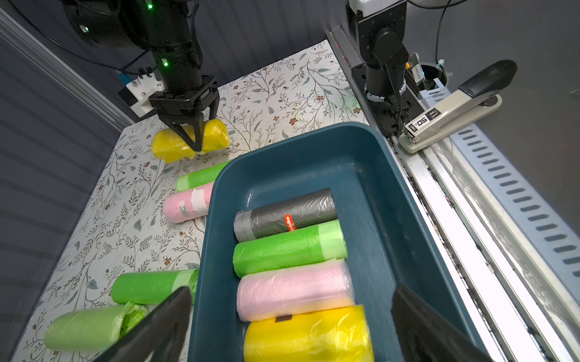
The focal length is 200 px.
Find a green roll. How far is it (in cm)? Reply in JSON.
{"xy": [313, 244], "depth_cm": 24.2}
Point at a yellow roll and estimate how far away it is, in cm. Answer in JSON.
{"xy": [329, 335], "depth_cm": 19.1}
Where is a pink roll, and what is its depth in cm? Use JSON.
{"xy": [307, 288], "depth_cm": 21.3}
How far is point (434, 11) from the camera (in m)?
0.46
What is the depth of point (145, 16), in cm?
24.2
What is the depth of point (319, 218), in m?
0.27
